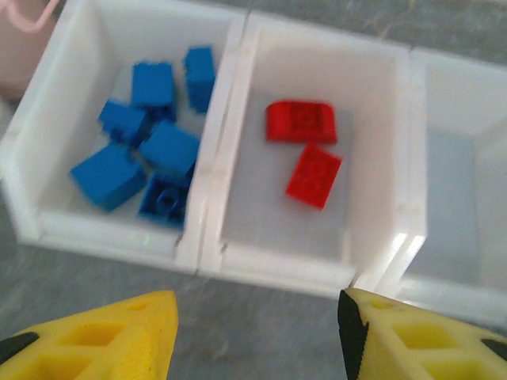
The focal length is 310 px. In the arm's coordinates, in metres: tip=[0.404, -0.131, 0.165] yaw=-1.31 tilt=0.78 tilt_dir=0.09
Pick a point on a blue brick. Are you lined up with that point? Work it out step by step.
Blue brick: pixel (108, 177)
Where the gripper would land if lowered vertically: (225, 297)
Offset right in the image ≈ -0.087 m
Offset up in the image ≈ 0.082 m
Image right, in the arm's axes = (cos(yaw), sin(yaw)) = (cos(-1.31), sin(-1.31)) = (0.258, -0.966)
Image up, in the arm's axes = (-sin(yaw), cos(yaw)) = (0.966, 0.258)
Move = offset right × image right + offset up × image up = -0.087 × (0.258, -0.966) + 0.082 × (0.966, 0.258) = (0.057, 0.105) m
Goal = tip + move = (0.404, -0.131) + (0.057, 0.105) = (0.461, -0.026) m
Distance to move = √(0.057² + 0.105²) = 0.119 m
Lined up (within 0.02 m)? 0.119 ≥ 0.02, so no
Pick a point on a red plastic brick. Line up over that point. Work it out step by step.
Red plastic brick: pixel (318, 168)
Where the gripper would land if lowered vertically: (225, 297)
Offset right in the image ≈ 0.070 m
Offset up in the image ≈ 0.097 m
Image right, in the arm's axes = (cos(yaw), sin(yaw)) = (cos(-1.31), sin(-1.31)) = (0.258, -0.966)
Image up, in the arm's axes = (-sin(yaw), cos(yaw)) = (0.966, 0.258)
Move = offset right × image right + offset up × image up = 0.070 × (0.258, -0.966) + 0.097 × (0.966, 0.258) = (0.112, -0.043) m
Goal = tip + move = (0.404, -0.131) + (0.112, -0.043) = (0.516, -0.174) m
Distance to move = √(0.112² + (-0.043)²) = 0.120 m
Lined up before moving (within 0.02 m)? 0.120 ≥ 0.02, so no
